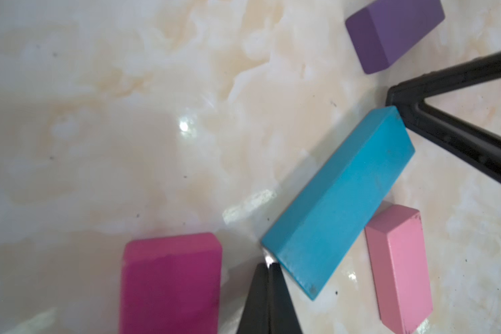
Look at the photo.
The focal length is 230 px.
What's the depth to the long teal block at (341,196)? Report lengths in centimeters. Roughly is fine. 10 centimeters
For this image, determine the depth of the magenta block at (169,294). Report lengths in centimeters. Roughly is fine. 7 centimeters
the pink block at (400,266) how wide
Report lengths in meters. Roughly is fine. 0.03 meters
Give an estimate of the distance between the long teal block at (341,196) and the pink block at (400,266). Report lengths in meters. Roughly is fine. 0.06 meters
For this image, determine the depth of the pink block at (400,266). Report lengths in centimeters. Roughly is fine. 12 centimeters
